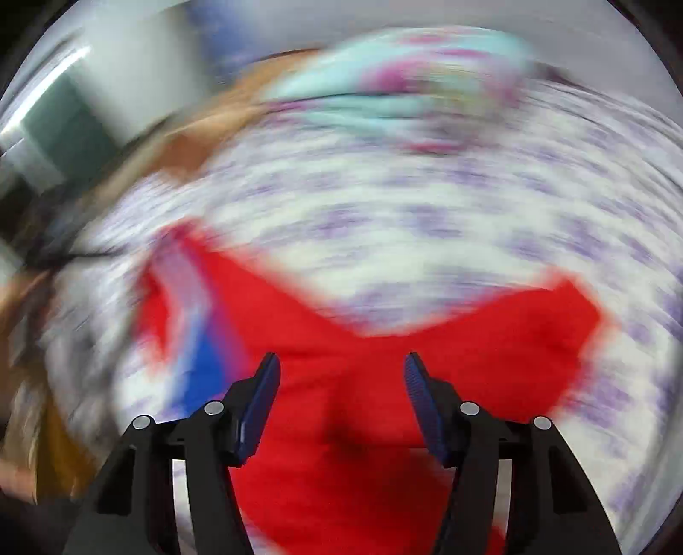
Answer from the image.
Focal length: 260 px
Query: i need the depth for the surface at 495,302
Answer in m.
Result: 0.190 m
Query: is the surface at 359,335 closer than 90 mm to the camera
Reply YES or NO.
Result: NO
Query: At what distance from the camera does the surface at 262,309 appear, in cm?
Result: 24.6 cm
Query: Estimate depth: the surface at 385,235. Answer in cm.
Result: 25.2 cm
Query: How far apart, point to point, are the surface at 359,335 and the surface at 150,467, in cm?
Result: 17.8 cm
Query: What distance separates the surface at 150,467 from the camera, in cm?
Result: 4.7 cm
